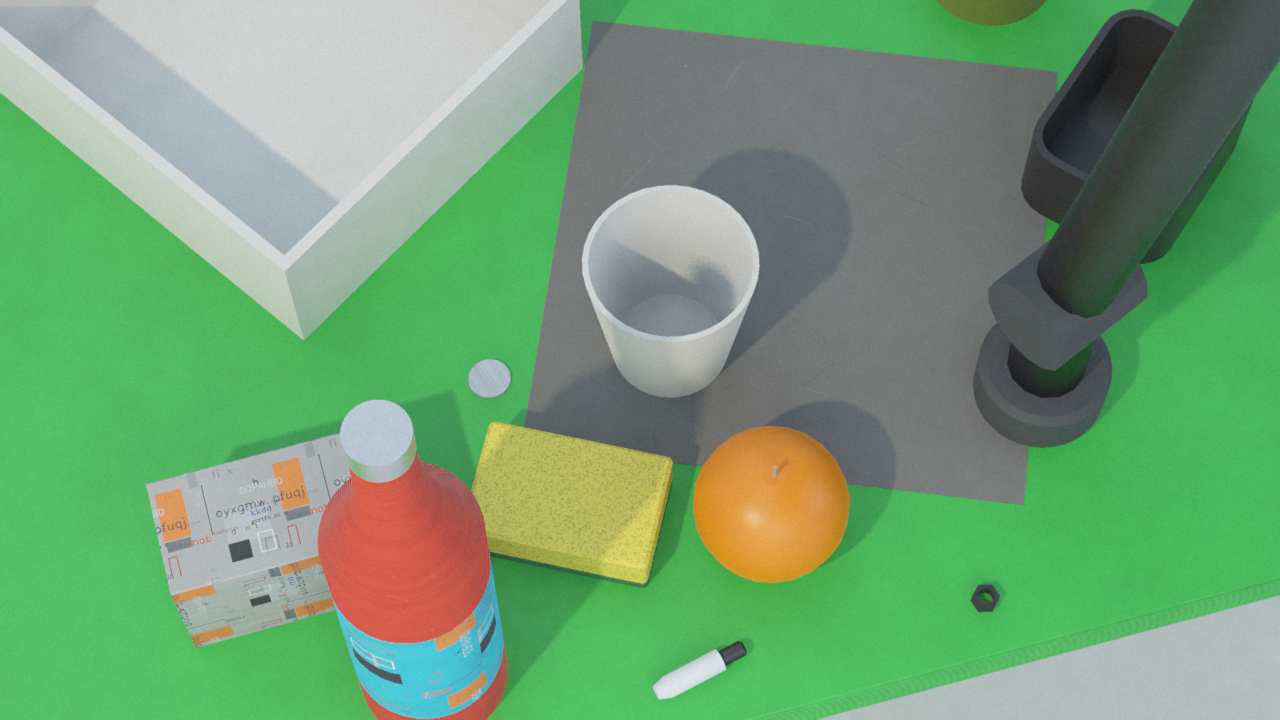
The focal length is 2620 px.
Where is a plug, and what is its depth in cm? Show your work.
Pixel: (698, 670)
Edge pixels: (655, 693), (744, 646)
Apparent span = sqrt((744 - 655)**2 + (693 - 646)**2) = 101 px
Actual span ~ 5.2 cm
Depth = focal length * actual span / apparent span = 2620 * 5.2 / 101 = 134.9 cm
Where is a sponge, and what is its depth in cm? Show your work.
Pixel: (572, 503)
Edge pixels: (554, 569), (581, 439)
Apparent span = sqrt((581 - 554)**2 + (569 - 439)**2) = 133 px
Actual span ~ 6.9 cm
Depth = focal length * actual span / apparent span = 2620 * 6.9 / 133 = 135.9 cm
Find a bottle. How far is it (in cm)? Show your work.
Pixel: (411, 577)
Edge pixels: (325, 577), (488, 550)
Apparent span = sqrt((488 - 325)**2 + (577 - 550)**2) = 165 px
Actual span ~ 7.3 cm
Depth = focal length * actual span / apparent span = 2620 * 7.3 / 165 = 115.9 cm
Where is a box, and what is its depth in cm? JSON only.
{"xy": [248, 539], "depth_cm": 129.5}
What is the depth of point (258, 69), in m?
1.50
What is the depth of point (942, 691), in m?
2.28
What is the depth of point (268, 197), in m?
1.47
